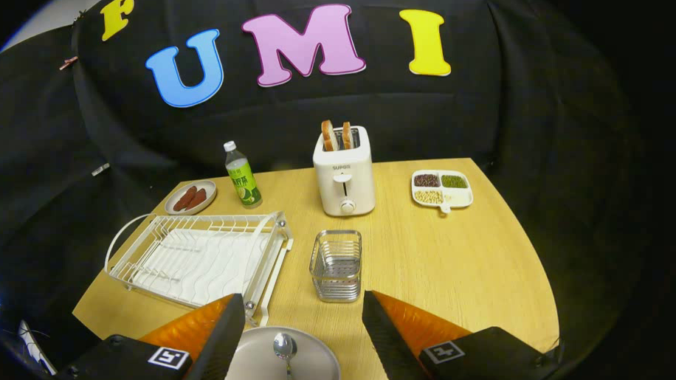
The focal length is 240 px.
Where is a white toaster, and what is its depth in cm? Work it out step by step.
Pixel: (342, 165)
Edge pixels: (316, 174), (371, 168)
Span in pixels = sqrt((371 - 316)^2 + (174 - 168)^2) = 55 px
True span: about 11.2 cm
Depth = focal length * true span / span in pixels = 240 * 11.2 / 55 = 48.9 cm
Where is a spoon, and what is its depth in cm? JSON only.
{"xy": [283, 344], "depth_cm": 28.2}
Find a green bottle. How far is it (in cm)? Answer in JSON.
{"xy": [237, 164], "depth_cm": 58.9}
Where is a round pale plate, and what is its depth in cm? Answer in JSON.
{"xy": [204, 184], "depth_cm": 84.0}
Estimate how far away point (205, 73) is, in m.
0.687
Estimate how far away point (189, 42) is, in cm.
59.9
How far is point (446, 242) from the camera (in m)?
0.400
